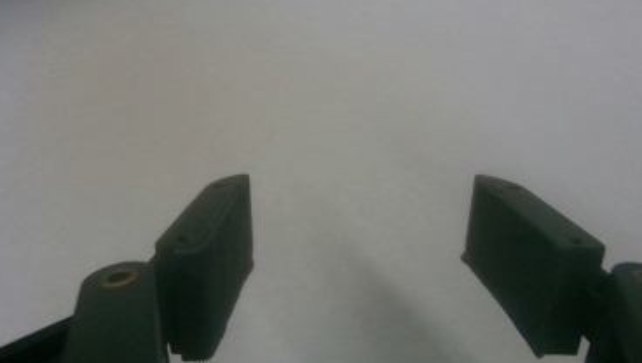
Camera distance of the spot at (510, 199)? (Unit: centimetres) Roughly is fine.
It's about 8 cm away.
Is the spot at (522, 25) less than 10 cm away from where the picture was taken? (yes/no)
No
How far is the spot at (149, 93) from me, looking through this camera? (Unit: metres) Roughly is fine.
0.21 m.
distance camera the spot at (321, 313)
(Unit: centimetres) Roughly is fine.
Close to 15 cm.
